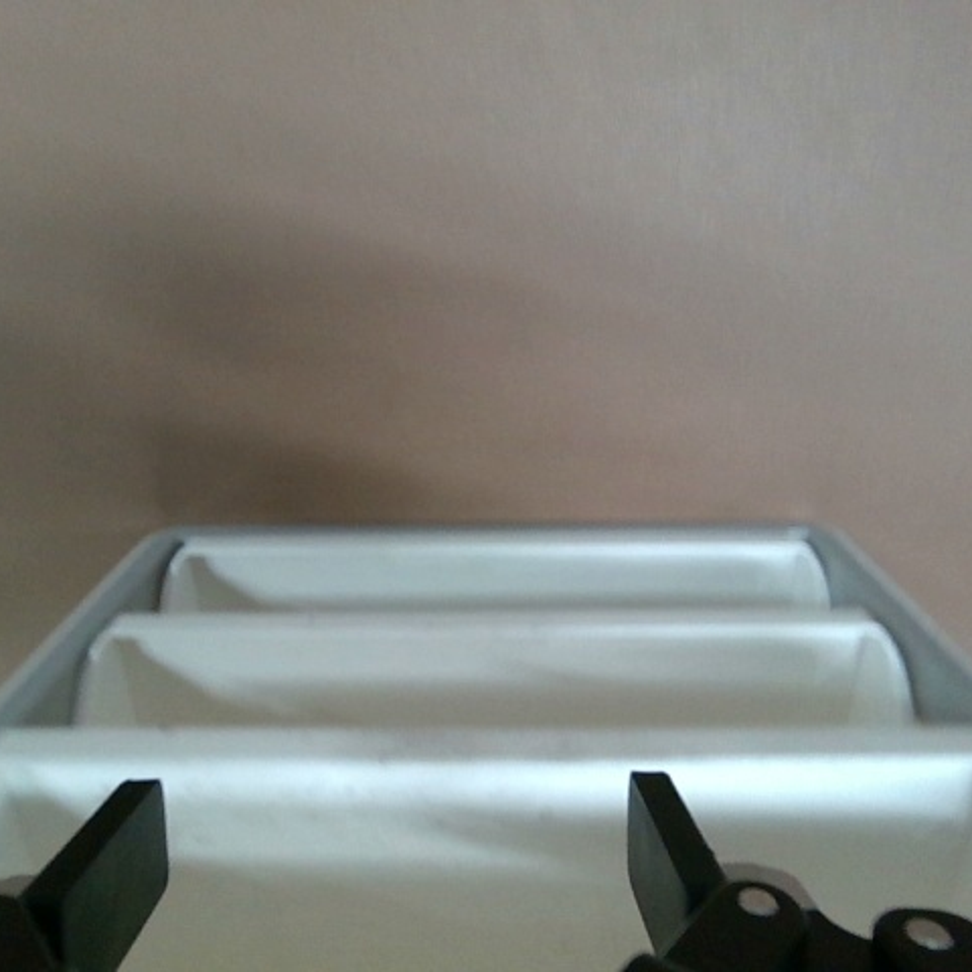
Question: To grab the drawer fronts at pixel (493, 679), do I steer left or right?
Answer: Right

Question: gripper pushed 5.3 cm where it points... still short of the drawer fronts at pixel (493, 679)? (yes/no)
Answer: Yes

